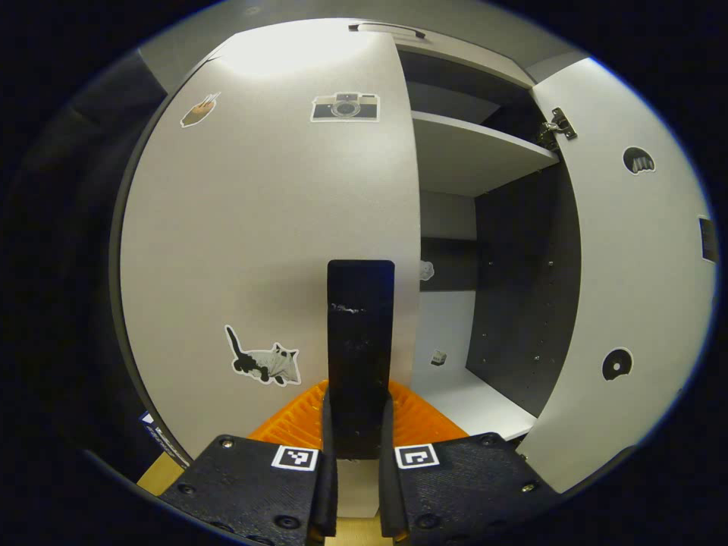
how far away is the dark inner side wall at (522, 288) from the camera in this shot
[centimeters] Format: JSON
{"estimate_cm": 36.8}
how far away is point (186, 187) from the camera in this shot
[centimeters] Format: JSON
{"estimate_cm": 13.5}
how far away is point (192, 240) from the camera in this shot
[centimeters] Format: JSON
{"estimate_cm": 13.8}
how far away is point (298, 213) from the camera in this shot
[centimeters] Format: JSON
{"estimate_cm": 14.4}
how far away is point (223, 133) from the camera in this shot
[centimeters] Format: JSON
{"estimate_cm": 13.7}
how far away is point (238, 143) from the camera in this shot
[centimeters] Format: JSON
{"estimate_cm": 13.8}
